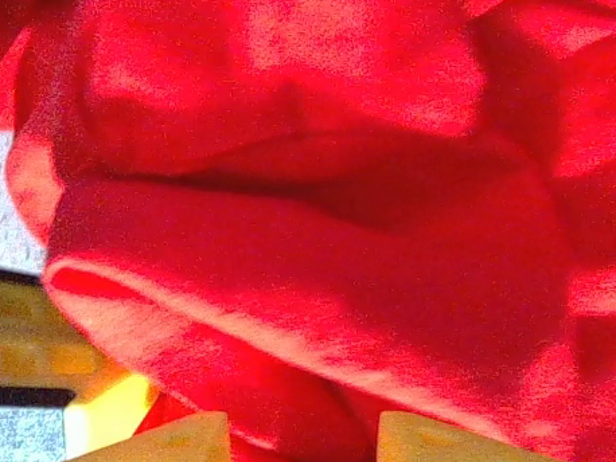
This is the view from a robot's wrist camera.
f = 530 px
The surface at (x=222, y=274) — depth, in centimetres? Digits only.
10.9
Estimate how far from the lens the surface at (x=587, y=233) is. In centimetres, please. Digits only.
12.7
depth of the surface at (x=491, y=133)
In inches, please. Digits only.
5.1
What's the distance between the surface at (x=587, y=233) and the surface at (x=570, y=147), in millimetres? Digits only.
21
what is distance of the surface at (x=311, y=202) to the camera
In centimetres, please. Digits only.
12.9
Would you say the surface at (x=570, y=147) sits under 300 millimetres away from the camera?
Yes
